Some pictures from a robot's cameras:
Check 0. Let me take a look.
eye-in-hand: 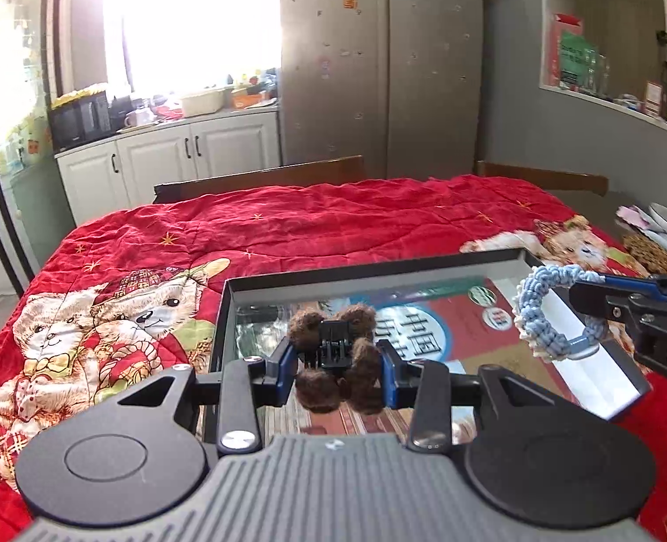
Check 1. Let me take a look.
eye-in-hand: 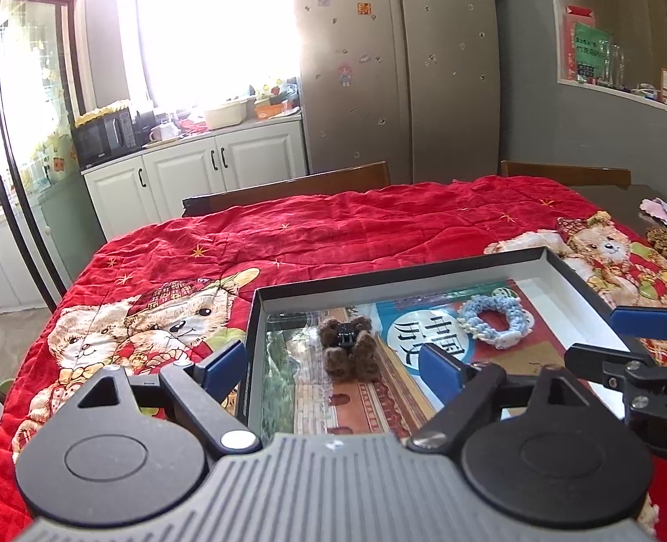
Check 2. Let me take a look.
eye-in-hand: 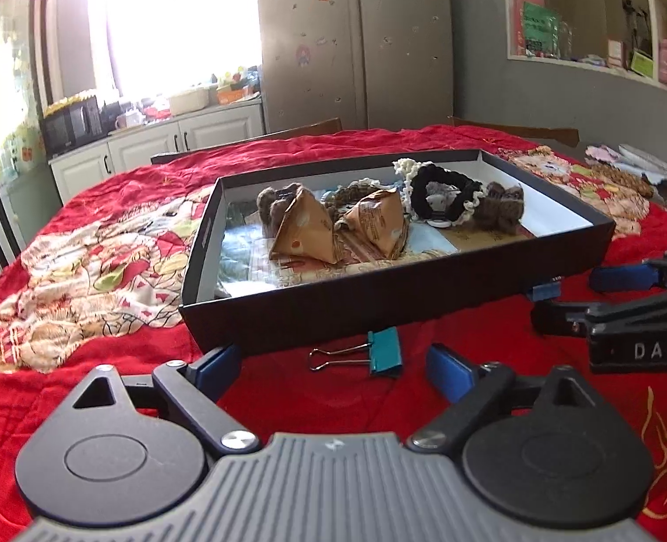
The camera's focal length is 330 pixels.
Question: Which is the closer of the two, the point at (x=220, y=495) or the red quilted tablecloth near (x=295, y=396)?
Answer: point at (x=220, y=495)

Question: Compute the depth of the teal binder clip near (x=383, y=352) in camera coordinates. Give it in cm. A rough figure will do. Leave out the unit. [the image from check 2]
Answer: 16

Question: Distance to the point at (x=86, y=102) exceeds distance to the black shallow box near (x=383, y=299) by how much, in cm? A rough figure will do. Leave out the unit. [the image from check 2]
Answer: 106

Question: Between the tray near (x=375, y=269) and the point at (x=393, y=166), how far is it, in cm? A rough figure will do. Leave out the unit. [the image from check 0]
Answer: 120

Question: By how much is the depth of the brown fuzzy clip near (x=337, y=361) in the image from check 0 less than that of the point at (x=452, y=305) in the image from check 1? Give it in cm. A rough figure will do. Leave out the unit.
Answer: 17

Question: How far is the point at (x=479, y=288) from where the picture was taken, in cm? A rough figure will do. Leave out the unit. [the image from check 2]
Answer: 18

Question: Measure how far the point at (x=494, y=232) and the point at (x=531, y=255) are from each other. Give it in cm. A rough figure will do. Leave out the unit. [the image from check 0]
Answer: 12

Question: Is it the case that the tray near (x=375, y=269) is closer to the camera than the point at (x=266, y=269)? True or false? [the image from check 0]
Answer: True

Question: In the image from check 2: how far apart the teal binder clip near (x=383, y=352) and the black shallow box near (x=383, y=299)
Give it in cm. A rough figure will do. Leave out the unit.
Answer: 3

